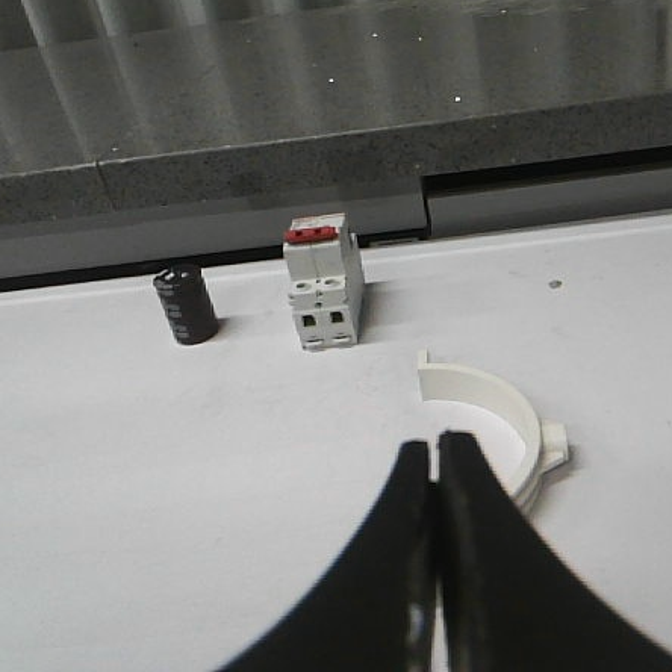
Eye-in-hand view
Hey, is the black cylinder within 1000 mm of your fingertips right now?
yes
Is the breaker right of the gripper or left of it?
I'd say left.
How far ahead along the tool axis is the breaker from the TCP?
Around 335 mm to go.
